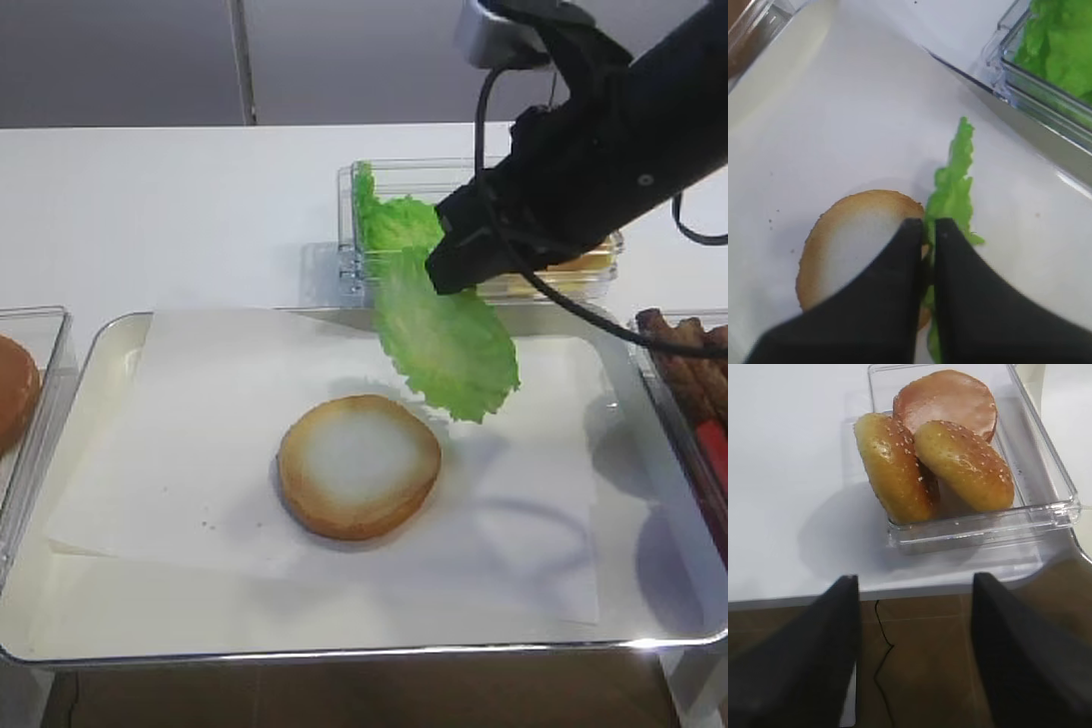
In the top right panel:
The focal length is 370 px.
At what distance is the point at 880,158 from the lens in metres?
0.26

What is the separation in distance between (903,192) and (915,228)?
0.14m

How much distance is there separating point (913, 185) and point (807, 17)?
0.16 metres

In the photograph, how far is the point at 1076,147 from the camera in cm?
20.3

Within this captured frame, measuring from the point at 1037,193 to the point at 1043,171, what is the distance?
0.01m

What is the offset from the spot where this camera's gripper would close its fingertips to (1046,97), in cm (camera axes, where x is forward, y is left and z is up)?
(5.3, -6.0, 6.2)

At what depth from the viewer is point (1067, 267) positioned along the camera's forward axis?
0.680 feet

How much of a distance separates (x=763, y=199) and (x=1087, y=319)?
23.3 centimetres

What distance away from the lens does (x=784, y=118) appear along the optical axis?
0.992ft

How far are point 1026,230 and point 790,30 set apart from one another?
9.21 inches

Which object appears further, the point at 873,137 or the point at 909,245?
the point at 873,137

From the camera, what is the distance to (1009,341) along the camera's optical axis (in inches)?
2.07

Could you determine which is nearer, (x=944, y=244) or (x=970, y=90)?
(x=944, y=244)

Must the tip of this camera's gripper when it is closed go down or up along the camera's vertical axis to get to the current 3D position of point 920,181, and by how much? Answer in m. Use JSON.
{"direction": "up", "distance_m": 0.022}

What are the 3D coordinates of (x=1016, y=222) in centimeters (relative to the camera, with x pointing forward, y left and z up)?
(22.2, -6.4, -2.5)

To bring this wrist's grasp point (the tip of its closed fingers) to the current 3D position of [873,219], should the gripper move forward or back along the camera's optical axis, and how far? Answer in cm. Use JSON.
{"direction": "forward", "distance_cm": 11.1}

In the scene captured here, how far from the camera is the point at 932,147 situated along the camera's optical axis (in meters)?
0.25

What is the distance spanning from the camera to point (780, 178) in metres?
0.29

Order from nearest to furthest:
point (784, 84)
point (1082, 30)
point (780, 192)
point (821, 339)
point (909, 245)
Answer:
1. point (821, 339)
2. point (909, 245)
3. point (1082, 30)
4. point (780, 192)
5. point (784, 84)

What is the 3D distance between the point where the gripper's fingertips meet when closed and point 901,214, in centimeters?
10.5

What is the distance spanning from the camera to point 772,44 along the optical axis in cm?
29.5

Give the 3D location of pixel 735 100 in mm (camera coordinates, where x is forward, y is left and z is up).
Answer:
(304, 139, 65)

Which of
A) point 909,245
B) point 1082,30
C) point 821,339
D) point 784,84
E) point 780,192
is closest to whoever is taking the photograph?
point 821,339

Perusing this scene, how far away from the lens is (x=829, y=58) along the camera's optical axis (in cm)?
30.1

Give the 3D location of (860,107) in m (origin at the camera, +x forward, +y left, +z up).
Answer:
(0.279, 0.037, 0.056)

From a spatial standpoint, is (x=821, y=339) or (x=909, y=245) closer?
(x=821, y=339)
